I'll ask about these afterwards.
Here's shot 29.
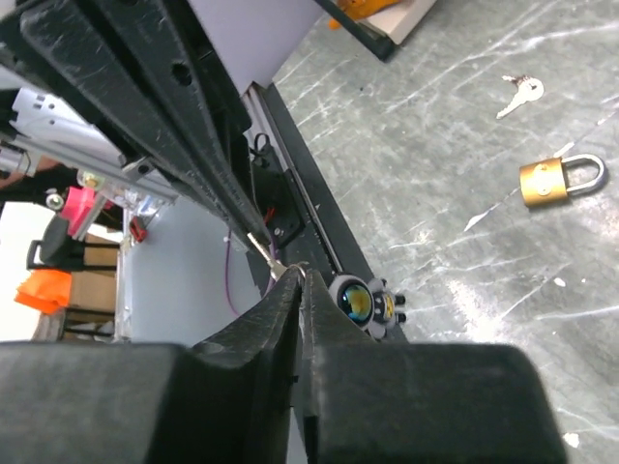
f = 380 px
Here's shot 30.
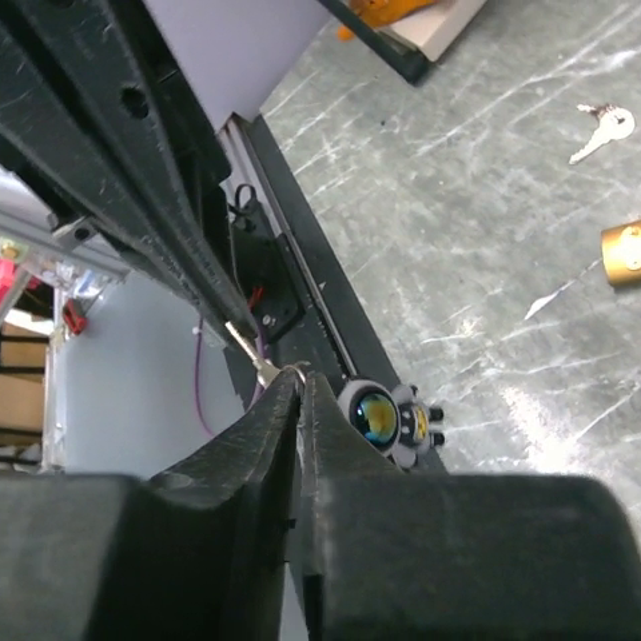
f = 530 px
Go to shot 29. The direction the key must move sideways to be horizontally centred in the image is left.
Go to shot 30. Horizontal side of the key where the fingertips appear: left
